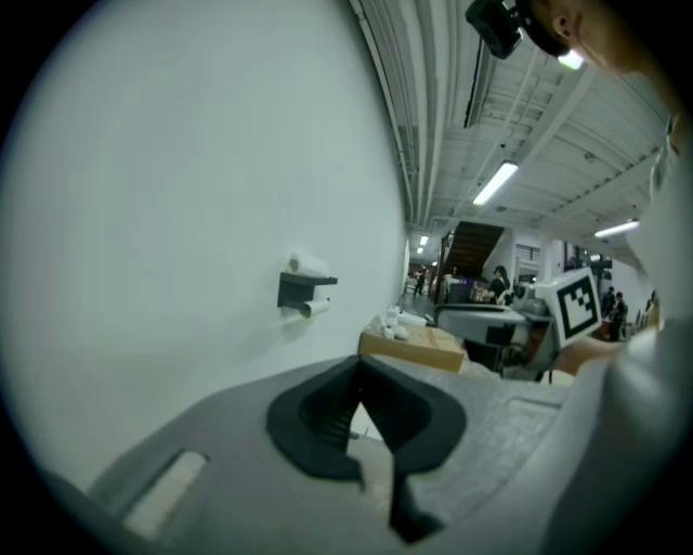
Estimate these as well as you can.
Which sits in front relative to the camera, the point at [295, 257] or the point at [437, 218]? point at [295, 257]
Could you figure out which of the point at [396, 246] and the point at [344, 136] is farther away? point at [396, 246]
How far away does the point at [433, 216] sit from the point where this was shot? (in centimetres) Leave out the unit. 371
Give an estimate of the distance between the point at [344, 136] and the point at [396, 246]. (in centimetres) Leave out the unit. 221
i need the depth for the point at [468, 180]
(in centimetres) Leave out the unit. 220
